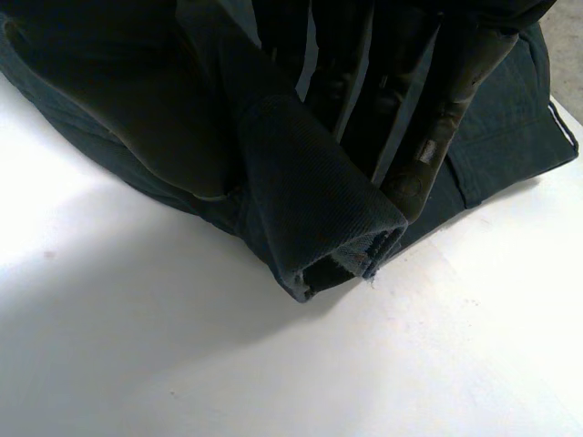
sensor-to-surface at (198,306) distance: 14.1 cm
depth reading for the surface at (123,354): 12.2 cm
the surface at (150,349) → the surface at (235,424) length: 4.0 cm
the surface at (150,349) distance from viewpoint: 12.6 cm
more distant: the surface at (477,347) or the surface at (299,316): the surface at (477,347)
